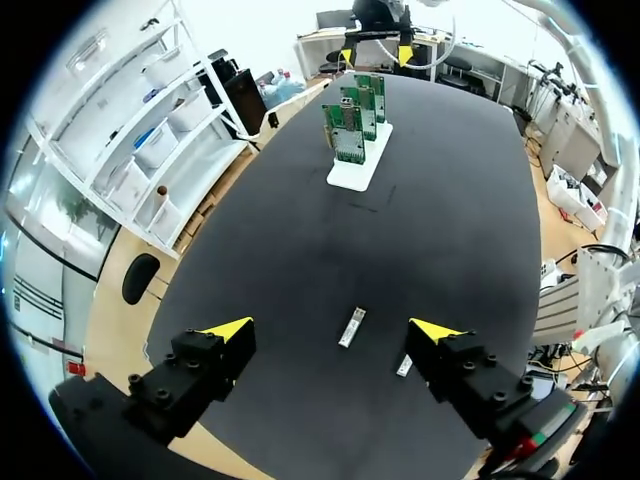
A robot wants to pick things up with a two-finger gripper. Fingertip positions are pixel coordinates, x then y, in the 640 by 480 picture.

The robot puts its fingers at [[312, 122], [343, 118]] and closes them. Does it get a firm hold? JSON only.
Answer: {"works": false, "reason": "finger_hits_object"}

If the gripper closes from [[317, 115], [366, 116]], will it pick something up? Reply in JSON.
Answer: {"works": true}

